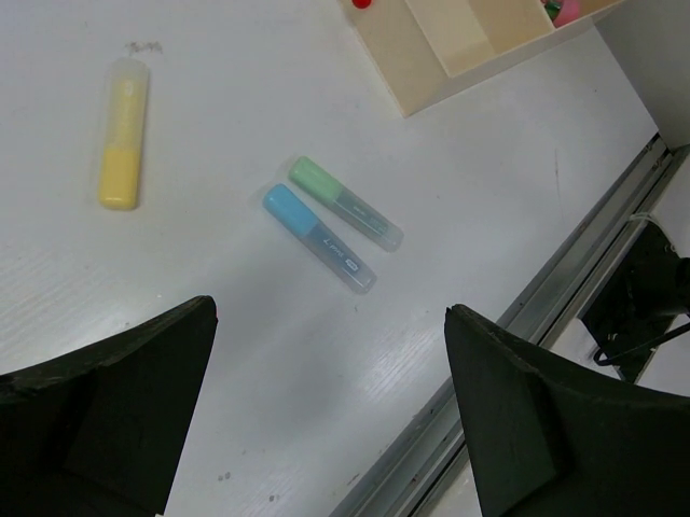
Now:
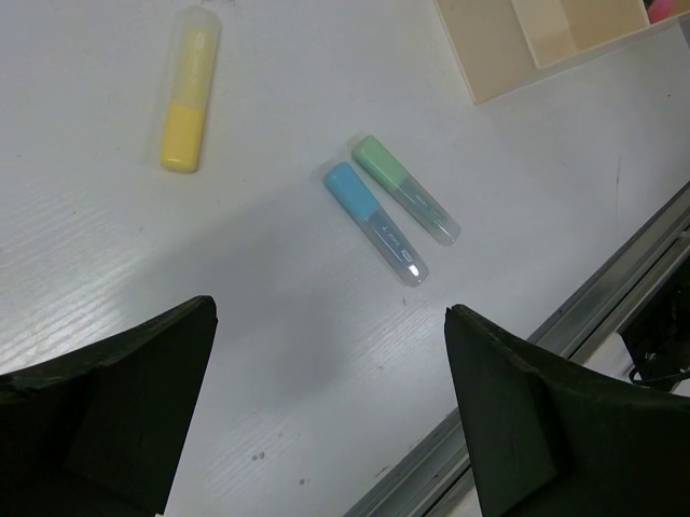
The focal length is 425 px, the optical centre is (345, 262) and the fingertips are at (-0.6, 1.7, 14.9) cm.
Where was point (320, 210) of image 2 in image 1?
[262, 231]
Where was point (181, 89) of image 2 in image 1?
[115, 134]
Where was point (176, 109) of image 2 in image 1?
[111, 152]
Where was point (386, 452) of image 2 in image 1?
[354, 461]
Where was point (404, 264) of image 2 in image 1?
[350, 273]
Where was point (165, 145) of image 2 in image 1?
[104, 186]
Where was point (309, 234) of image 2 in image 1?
[254, 254]
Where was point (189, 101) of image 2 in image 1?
[123, 144]
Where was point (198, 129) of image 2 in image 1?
[134, 167]
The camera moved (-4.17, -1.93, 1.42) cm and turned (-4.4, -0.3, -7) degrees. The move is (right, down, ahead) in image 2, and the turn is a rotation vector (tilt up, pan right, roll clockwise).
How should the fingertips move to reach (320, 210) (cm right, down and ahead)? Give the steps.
In image 1: (262, 231)
Lens distortion: small
Corrected for the turn = (262, 231) rotated by (4.4, 0.3, 7) degrees = (270, 188)
Disparity in x = 270 - 320 = -50 px
Pixels from centre = 270 - 345 = -75 px
Depth = (focal length * move right - pixels from centre * move ahead) / disparity = (425 * (-4.17) - (-75) * 1.42) / (-50) = (-1772.25 - (-106.5)) / (-50) = -1665.75 / (-50) = 33.3 cm
Right of the camera = (x - centre x) * depth / focal length = (320 - 345) * 33.3 / 425 = -2.0 cm
Down from the camera = (y - centre y) * depth / focal length = (210 - 262) * 33.3 / 425 = -4.1 cm
Offset = (right, down, depth) - fingertips = (-2.0, -4.1, 33.3) - (-0.6, 1.7, 14.9) = (-1.4, -5.8, 18.4) cm
If I closed now, would that point be between the fingertips? no
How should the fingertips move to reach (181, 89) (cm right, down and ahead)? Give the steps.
In image 1: (115, 134)
Lens distortion: small
Corrected for the turn = (115, 134) rotated by (4.4, 0.3, 7) degrees = (131, 70)
Disparity in x = 131 - 181 = -50 px
Pixels from centre = 131 - 345 = -214 px
Depth = (focal length * move right - pixels from centre * move ahead) / disparity = (425 * (-4.17) - (-214) * 1.42) / (-50) = (-1772.25 - (-303.88)) / (-50) = -1468.37 / (-50) = 29.4 cm
Right of the camera = (x - centre x) * depth / focal length = (181 - 345) * 29.4 / 425 = -11.3 cm
Down from the camera = (y - centre y) * depth / focal length = (89 - 262) * 29.4 / 425 = -12.0 cm
Offset = (right, down, depth) - fingertips = (-11.3, -12.0, 29.4) - (-0.6, 1.7, 14.9) = (-10.7, -13.7, 14.5) cm
If I closed now, would that point be between the fingertips? no
